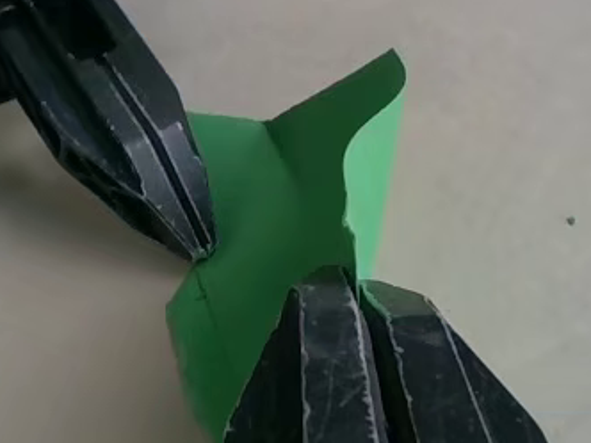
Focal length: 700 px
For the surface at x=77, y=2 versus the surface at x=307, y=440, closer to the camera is the surface at x=307, y=440.
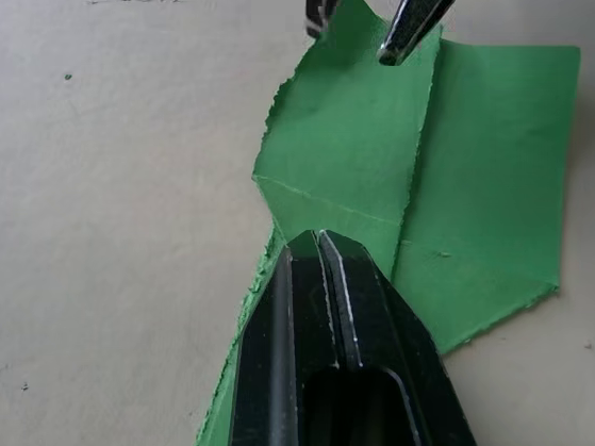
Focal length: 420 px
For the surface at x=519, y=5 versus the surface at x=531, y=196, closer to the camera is the surface at x=531, y=196.
